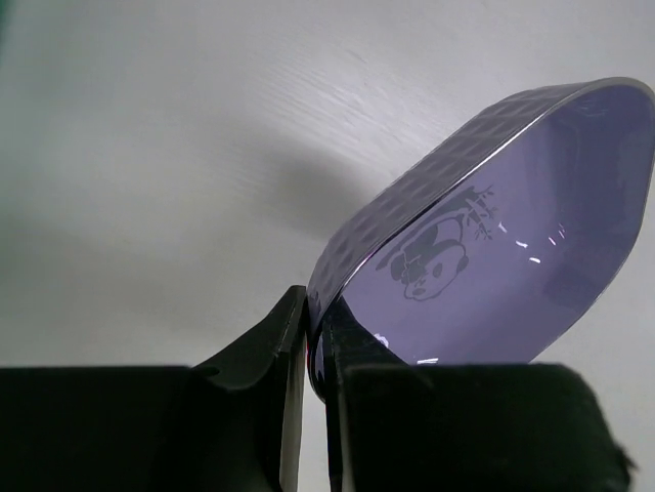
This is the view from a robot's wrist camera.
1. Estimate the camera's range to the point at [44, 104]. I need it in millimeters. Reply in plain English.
The point at [44, 104] appears at a camera distance of 219 mm.
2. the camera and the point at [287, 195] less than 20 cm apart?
Nope
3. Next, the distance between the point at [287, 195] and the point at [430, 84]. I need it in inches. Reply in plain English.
The estimated distance from the point at [430, 84] to the point at [287, 195] is 4.9 in.
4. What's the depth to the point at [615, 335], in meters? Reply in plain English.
From where the picture was taken, the point at [615, 335] is about 0.374 m away.
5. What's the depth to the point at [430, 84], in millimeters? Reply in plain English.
Relative to the camera, the point at [430, 84] sits at a depth of 273 mm.
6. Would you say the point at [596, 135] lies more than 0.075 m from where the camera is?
Yep
